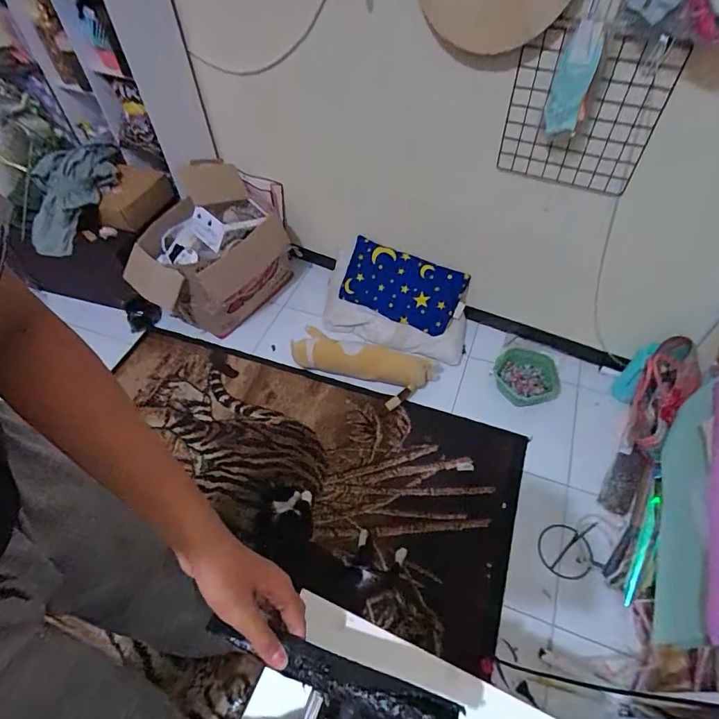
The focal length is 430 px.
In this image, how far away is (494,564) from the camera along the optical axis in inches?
47.55

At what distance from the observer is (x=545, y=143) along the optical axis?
1138mm

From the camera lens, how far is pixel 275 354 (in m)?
1.644

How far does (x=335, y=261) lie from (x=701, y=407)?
131.8 cm

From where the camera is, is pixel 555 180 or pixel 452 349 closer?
pixel 555 180

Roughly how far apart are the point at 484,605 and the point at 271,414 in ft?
2.836

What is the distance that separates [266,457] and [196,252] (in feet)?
2.357

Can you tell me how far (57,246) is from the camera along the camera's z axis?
4.966ft

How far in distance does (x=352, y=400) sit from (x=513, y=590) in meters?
0.744

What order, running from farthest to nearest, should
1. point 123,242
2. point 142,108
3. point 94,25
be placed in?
point 123,242
point 142,108
point 94,25

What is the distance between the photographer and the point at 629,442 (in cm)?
135.3

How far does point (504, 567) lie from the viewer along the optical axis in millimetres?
1206

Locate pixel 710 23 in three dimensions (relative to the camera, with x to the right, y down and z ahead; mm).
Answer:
(656, -629, 813)

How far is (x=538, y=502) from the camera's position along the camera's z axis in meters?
1.313

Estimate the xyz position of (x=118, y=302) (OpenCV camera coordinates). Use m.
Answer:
(-0.913, -0.214, 1.645)

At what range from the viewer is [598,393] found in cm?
145.2

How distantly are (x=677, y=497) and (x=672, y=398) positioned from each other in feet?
0.890

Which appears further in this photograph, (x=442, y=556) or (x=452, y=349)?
(x=452, y=349)

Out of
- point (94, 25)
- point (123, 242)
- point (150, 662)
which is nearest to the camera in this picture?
point (150, 662)

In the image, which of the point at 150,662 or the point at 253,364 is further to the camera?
the point at 253,364

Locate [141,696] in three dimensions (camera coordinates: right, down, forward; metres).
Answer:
(-0.465, 0.718, 0.926)

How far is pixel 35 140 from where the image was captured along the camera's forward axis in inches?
56.93

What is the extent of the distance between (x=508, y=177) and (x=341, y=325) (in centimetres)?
77.3
